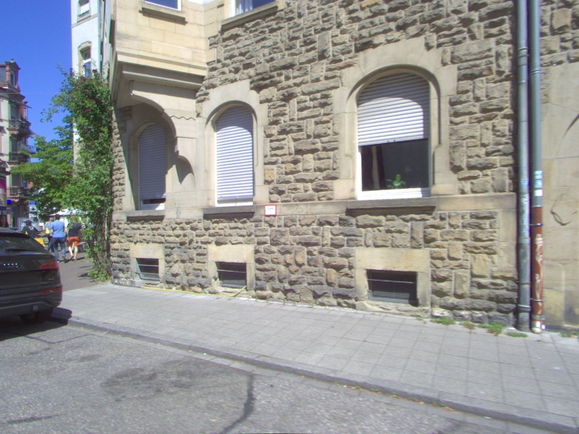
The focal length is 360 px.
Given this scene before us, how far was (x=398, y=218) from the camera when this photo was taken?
5698 millimetres

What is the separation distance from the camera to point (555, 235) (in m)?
4.89

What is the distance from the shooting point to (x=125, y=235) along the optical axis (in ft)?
28.5

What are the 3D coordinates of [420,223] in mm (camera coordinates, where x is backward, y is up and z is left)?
(-5516, -101, -1995)

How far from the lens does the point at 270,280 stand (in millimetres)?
6743

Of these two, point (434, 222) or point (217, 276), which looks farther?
point (217, 276)

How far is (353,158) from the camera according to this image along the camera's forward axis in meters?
6.15

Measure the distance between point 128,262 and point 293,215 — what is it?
472 cm

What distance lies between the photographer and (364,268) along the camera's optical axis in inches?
234

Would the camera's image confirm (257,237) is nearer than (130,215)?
Yes

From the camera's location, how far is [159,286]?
321 inches

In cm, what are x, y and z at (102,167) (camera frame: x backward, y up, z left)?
(-886, 122, 476)

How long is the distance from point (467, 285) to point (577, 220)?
1.55 metres

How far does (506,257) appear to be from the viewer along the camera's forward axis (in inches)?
199

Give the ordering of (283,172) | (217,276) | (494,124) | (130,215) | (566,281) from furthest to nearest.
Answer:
(130,215)
(217,276)
(283,172)
(494,124)
(566,281)

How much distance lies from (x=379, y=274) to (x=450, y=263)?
3.65 ft

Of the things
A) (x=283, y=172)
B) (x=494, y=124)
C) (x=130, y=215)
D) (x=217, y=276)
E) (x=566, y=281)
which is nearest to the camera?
(x=566, y=281)

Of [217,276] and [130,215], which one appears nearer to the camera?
[217,276]

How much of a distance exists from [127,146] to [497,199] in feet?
26.2

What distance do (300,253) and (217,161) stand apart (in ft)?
9.32

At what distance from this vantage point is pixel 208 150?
25.0 ft

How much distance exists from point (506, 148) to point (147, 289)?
24.1 ft

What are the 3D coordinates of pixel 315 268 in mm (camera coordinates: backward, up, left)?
(-6321, -879, -454)
